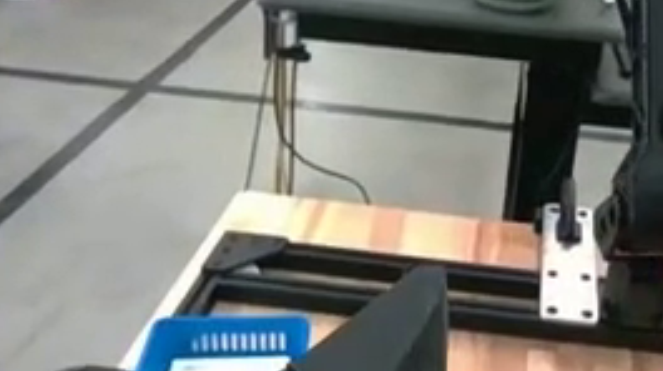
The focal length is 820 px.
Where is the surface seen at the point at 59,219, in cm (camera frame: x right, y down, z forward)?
(-70.8, 8.9, 236.1)

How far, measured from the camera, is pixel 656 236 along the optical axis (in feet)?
1.773

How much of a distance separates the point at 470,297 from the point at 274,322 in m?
0.183

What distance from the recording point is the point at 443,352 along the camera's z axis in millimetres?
95

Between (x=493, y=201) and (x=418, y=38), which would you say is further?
(x=493, y=201)

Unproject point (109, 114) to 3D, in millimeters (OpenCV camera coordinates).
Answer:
(-717, -241, 2899)

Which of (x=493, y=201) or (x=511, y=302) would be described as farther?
(x=493, y=201)

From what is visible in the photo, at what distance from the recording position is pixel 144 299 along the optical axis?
6.717ft

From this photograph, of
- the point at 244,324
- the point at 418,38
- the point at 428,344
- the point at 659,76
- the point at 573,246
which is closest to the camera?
the point at 428,344

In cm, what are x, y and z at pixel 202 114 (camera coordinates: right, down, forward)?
(-42.0, -24.5, 289.8)

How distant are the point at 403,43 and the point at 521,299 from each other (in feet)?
1.340

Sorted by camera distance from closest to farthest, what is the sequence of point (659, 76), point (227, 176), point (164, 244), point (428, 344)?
point (428, 344)
point (659, 76)
point (164, 244)
point (227, 176)

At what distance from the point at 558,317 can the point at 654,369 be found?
8.9cm

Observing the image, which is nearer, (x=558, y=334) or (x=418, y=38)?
(x=558, y=334)

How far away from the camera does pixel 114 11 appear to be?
3.745m

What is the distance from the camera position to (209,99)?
299.5cm

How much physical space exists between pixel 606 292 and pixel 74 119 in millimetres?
2474

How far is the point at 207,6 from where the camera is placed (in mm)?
3810

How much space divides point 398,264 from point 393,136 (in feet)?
6.651

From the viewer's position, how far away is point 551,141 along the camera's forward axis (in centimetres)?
100.9

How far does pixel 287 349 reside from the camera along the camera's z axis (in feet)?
2.053

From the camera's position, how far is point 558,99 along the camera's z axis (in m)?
0.978

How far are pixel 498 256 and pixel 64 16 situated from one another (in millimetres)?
3249
